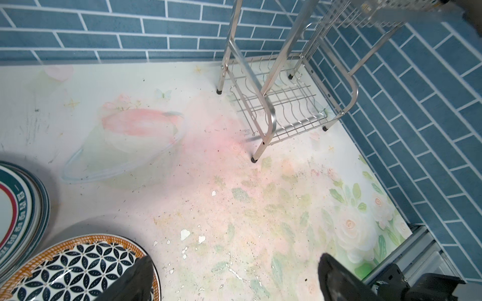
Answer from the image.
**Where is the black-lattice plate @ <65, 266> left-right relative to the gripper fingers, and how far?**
25.9 cm left

